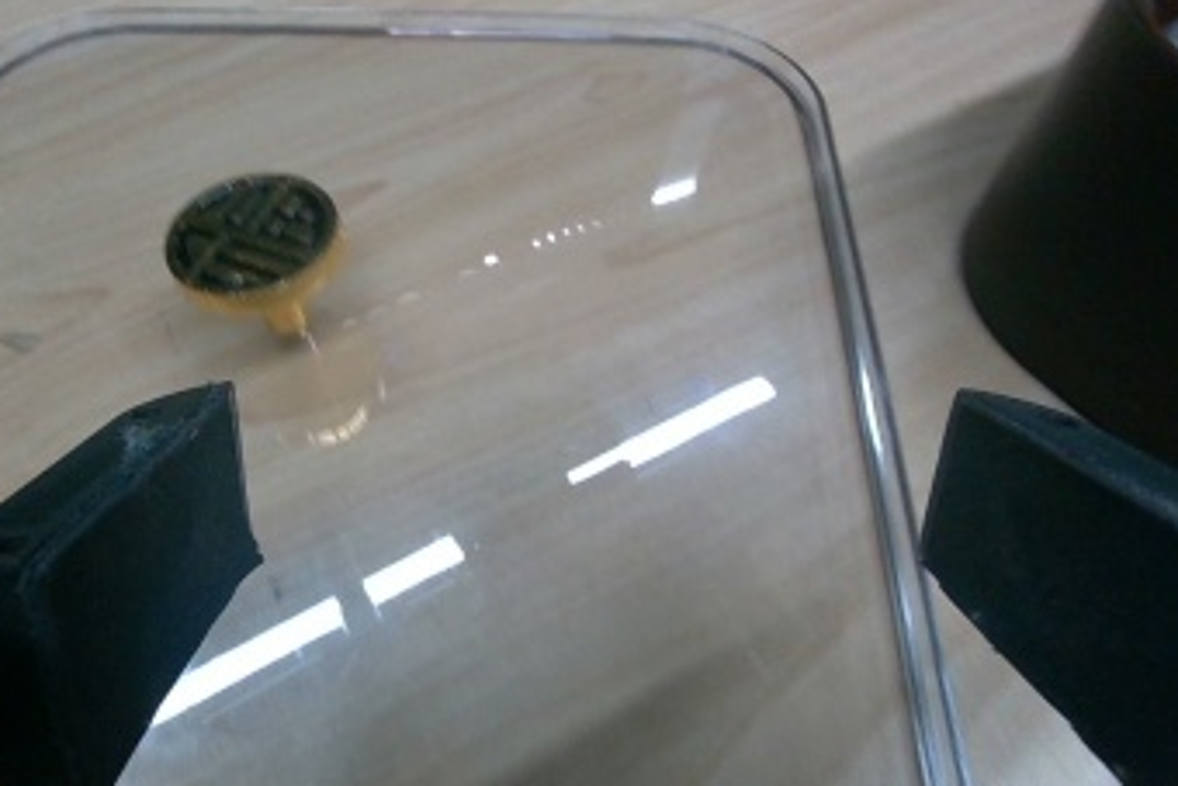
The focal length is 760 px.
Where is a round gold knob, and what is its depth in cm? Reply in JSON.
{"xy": [254, 247], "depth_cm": 14.0}
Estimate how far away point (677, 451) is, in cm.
15.0
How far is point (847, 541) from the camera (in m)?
0.14
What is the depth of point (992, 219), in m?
0.17
